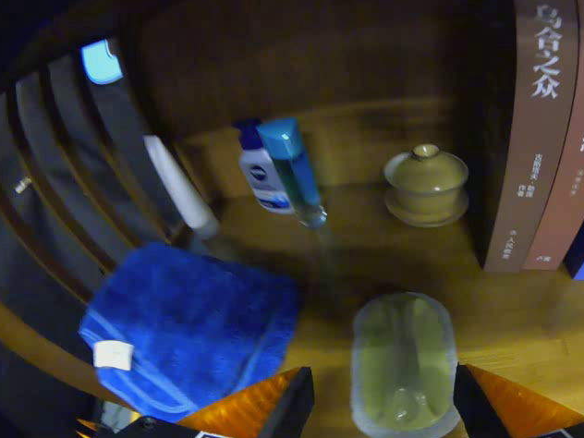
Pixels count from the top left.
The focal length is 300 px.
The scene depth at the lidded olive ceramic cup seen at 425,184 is 25.6 cm.
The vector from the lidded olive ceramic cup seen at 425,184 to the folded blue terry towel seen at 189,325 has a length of 24.4 cm.
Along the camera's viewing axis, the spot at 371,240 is 30.3 cm out.
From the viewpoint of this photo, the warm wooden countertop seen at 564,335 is 14.5 cm away.
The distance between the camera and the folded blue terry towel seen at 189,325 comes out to 21.2 cm.
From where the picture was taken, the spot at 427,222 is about 28.2 cm away.
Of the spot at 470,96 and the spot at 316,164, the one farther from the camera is the spot at 316,164.
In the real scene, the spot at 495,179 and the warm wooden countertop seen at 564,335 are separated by 15.7 cm, point to point.
